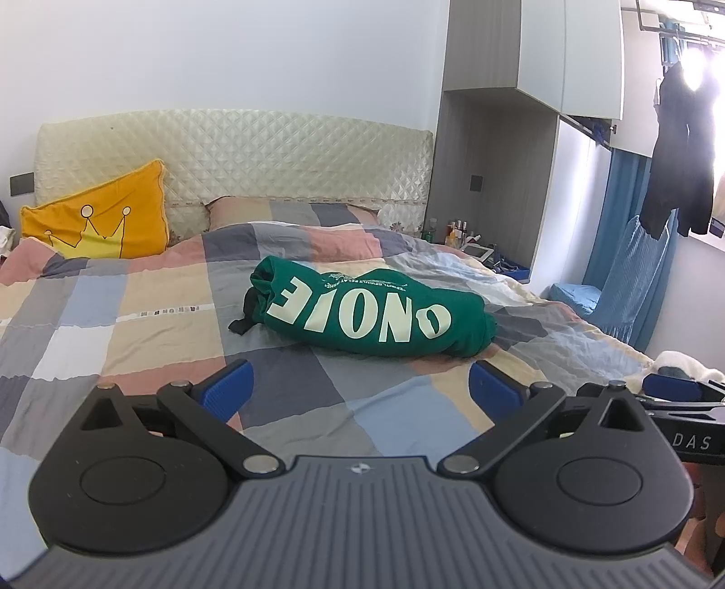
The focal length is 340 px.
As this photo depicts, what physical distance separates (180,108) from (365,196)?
0.880 m

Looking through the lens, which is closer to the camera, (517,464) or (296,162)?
(517,464)

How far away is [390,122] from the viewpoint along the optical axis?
1.458 m

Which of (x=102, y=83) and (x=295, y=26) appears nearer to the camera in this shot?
(x=102, y=83)

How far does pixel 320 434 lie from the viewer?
43.1 cm

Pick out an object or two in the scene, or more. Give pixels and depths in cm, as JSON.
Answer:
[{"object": "sweatshirt", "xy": [369, 315], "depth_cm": 63.2}]

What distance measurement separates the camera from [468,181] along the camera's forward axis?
5.647ft

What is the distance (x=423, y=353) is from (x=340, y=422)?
0.780 feet

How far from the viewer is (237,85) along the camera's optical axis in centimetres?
111.8

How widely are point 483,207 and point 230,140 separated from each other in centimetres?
133.9

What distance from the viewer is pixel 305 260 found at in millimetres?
1044

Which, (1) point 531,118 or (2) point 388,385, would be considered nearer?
(2) point 388,385

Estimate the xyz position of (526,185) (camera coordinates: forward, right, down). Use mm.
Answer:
(1494, 816, -484)

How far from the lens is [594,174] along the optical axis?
1.527m

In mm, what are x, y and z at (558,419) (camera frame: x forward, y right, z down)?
(79, 56, 38)

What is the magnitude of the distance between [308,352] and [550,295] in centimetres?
154.0

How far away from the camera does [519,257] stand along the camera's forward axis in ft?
5.251

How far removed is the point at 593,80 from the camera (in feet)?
3.315
